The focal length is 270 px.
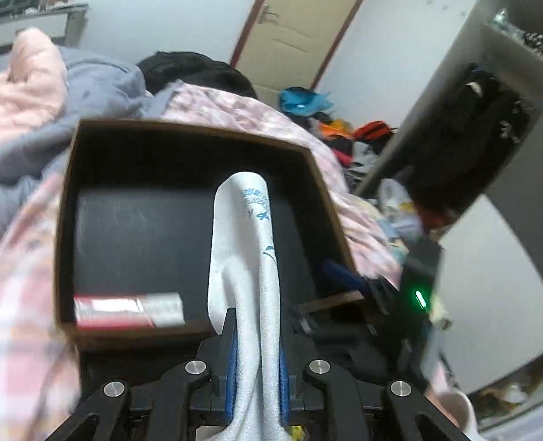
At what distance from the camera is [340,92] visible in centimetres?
225.8

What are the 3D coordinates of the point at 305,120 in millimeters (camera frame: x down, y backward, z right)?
(-817, -2078, 279)

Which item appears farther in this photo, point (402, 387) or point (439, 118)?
point (439, 118)

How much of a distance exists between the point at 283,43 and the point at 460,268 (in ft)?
7.25

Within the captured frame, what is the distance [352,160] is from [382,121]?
1.633 ft

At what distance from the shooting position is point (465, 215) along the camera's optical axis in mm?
842

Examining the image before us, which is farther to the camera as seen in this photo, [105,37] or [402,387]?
[105,37]

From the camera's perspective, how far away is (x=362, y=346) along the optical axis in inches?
6.92

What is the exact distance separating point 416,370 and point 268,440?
138 mm

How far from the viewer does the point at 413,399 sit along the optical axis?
0.187ft

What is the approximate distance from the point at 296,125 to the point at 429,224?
3.248 feet

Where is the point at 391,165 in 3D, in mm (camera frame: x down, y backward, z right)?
(-317, -1375, 668)

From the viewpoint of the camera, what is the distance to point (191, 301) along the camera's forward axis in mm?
253

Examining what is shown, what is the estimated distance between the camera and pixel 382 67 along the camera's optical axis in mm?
1849

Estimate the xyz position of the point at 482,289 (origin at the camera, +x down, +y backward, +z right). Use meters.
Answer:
(0.228, -0.740, 0.783)

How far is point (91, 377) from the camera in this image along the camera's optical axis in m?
0.15

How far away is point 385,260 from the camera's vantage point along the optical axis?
1.489ft

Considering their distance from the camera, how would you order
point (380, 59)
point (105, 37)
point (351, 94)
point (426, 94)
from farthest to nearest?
point (351, 94) > point (380, 59) > point (105, 37) > point (426, 94)

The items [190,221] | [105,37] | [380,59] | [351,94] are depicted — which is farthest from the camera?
[351,94]

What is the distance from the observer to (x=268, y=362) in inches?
3.42

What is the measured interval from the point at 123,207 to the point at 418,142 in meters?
1.44

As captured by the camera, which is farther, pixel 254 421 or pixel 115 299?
pixel 115 299

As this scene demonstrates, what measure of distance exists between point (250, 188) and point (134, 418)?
0.12 m
